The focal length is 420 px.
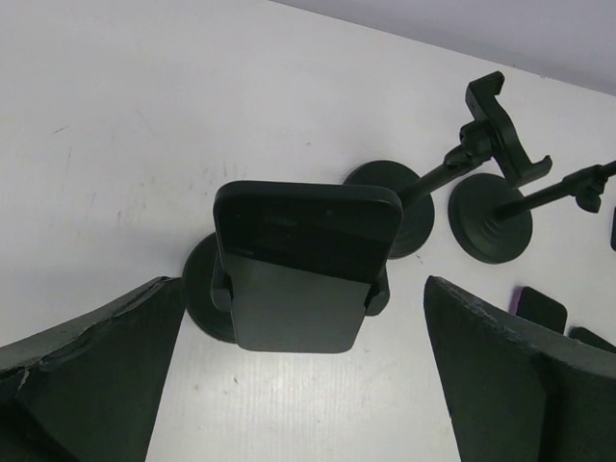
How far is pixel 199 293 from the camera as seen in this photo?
38.8cm

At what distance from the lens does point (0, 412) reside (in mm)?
62

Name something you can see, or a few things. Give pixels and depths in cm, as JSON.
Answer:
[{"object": "phone", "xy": [306, 261], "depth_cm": 17.6}]

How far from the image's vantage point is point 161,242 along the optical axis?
1.330 ft

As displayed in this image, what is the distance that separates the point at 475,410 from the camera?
0.10 m

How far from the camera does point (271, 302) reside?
0.21 metres

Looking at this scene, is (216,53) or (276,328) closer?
(276,328)

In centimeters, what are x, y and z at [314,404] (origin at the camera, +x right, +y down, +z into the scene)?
(0.6, 16.9, 40.5)

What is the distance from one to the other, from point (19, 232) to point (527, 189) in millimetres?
585

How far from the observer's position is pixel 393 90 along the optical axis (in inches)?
20.84

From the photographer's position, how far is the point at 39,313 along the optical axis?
36.1 cm

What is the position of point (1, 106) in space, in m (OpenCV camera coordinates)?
(-0.295, -0.120, 0.397)

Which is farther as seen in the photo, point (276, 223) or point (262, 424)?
point (262, 424)

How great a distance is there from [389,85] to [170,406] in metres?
0.44

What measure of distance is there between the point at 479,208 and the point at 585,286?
185mm

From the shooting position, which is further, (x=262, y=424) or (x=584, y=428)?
(x=262, y=424)

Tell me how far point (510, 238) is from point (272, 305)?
39.9 cm

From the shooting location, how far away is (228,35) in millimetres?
484
